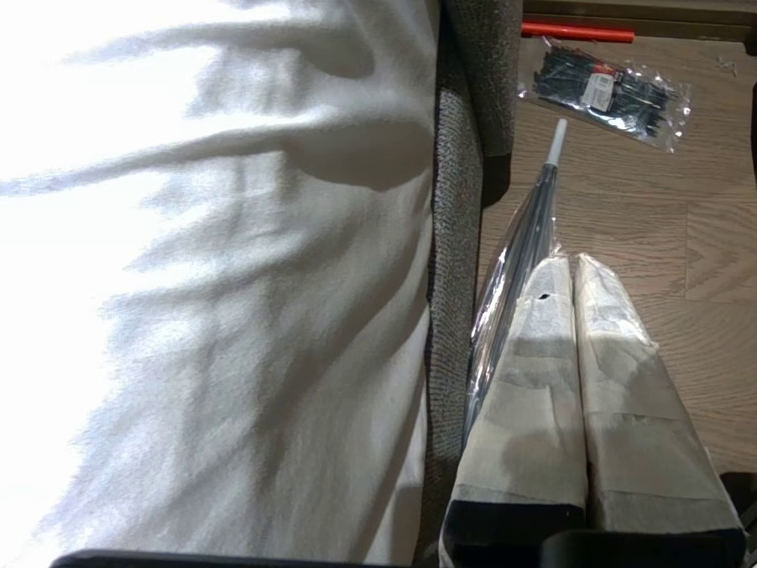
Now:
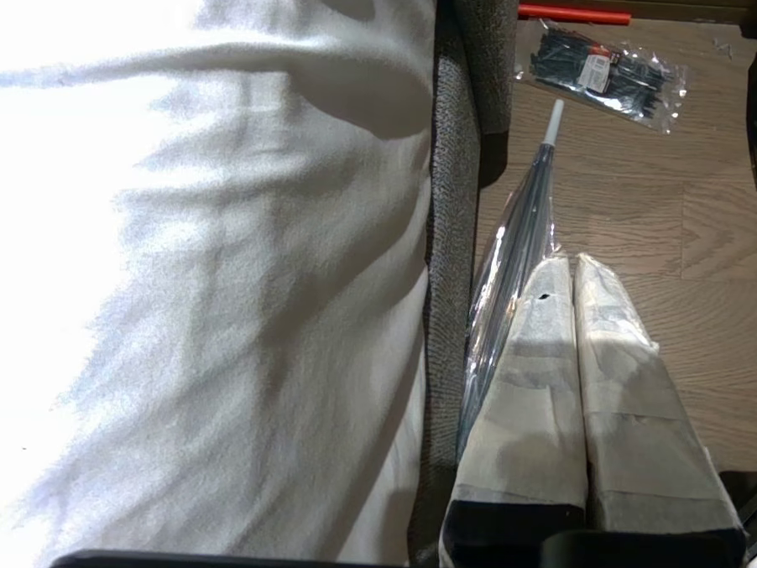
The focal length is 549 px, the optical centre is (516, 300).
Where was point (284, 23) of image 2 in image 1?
[280, 100]
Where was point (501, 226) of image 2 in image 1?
[504, 247]
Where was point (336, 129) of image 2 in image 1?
[334, 196]
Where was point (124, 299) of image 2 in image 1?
[114, 409]
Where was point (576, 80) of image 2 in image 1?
[580, 99]
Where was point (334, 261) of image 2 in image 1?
[332, 332]
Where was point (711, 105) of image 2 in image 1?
[715, 123]
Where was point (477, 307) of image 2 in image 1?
[480, 328]
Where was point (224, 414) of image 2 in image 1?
[218, 512]
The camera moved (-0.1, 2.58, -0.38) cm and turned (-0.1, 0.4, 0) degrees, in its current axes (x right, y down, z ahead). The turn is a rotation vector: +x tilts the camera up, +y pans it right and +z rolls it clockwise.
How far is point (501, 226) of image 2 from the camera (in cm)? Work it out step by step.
Same point in image 1: (504, 247)
Lens distortion: small
Corrected for the turn = (504, 247) rotated by (0.1, -0.4, 0) degrees = (500, 246)
Shift in y = 246 − 226 = 20 px
Pixels from centre = 246 − 300 = -54 px
Depth = (focal length × move down − pixels from centre × move ahead) / shift = (549 × 2.58 − (-54) × (-0.38)) / 20 = (1416.42 − 20.52) / 20 = 1395.9 / 20 = 69.8 cm
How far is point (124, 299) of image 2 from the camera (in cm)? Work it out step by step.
Same point in image 1: (114, 409)
Lens distortion: small
Corrected for the turn = (114, 409) rotated by (0.1, -0.4, 0) degrees = (108, 409)
Shift in y = 409 − 299 = 110 px
Pixels from centre = 409 − 300 = 109 px
Depth = (focal length × move down − pixels from centre × move ahead) / shift = (549 × 2.58 − 109 × (-0.38)) / 110 = (1416.42 − (-41.42)) / 110 = 1457.84 / 110 = 13.3 cm
